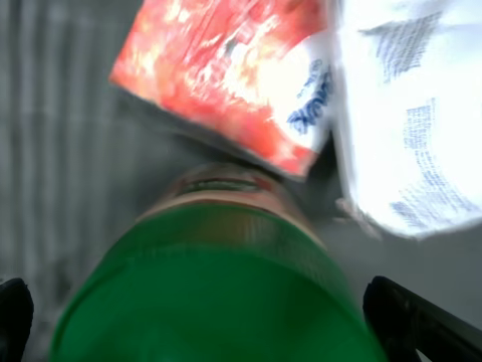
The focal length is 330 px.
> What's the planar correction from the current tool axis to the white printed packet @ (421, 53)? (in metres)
right: 0.061 metres / up: 0.065 metres
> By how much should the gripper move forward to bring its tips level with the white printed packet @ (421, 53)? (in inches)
0.9 inches
